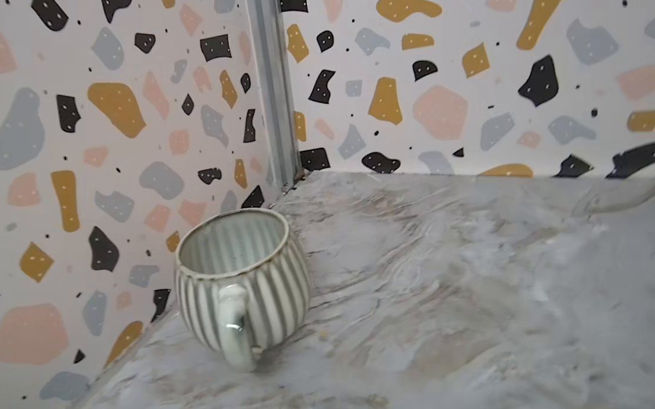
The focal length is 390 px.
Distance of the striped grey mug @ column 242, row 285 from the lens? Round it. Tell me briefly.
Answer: That's 24 centimetres.
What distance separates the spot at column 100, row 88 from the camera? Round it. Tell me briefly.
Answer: Somewhere near 33 centimetres.
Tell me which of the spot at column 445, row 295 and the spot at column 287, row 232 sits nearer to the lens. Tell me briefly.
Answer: the spot at column 287, row 232
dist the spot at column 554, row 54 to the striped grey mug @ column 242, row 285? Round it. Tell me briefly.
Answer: 39 centimetres
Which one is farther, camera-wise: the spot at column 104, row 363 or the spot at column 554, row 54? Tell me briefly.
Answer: The spot at column 554, row 54 is farther.
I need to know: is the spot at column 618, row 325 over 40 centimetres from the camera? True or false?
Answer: False.
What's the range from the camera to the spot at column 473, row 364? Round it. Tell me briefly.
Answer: Roughly 26 centimetres from the viewpoint.
